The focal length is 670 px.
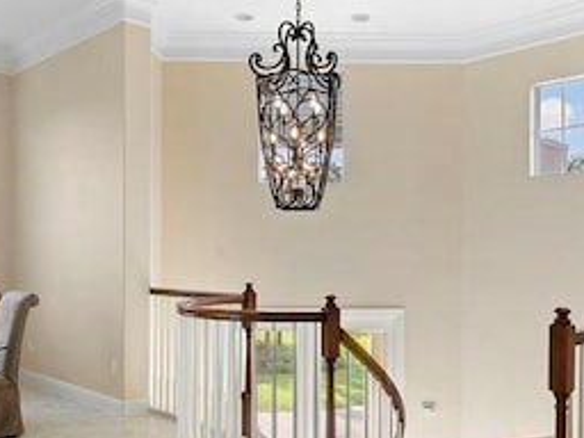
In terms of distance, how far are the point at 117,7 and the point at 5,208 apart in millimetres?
2621

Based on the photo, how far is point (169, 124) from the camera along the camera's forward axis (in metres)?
6.72

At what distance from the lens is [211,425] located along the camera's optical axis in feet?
11.7

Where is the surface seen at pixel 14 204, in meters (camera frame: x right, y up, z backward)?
(-2.84, 0.13, -7.09)

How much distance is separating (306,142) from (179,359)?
144 cm

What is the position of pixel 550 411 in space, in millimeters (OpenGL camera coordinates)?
(2215, -1649, -5472)

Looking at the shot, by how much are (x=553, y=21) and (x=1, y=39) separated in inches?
207

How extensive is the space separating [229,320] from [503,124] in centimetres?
385

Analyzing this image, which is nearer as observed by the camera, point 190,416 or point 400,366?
point 190,416

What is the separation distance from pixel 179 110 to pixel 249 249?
1542 millimetres

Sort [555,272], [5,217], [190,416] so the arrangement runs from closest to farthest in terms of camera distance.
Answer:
[190,416] → [555,272] → [5,217]

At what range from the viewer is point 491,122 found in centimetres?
629

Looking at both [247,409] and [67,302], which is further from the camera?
[67,302]

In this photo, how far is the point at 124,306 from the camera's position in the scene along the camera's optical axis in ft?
18.2

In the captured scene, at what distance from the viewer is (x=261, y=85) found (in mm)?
3892

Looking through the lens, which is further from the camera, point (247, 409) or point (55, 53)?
point (55, 53)

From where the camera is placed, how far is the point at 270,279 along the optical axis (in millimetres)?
6657

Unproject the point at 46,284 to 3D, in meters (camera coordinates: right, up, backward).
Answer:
(-2.33, -0.64, -6.53)

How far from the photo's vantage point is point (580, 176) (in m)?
5.62

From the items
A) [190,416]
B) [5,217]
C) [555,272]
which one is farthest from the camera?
[5,217]

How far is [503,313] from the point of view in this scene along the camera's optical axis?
20.0 ft

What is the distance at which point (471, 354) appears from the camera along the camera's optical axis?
20.7 ft

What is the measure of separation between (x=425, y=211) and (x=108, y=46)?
3277 millimetres
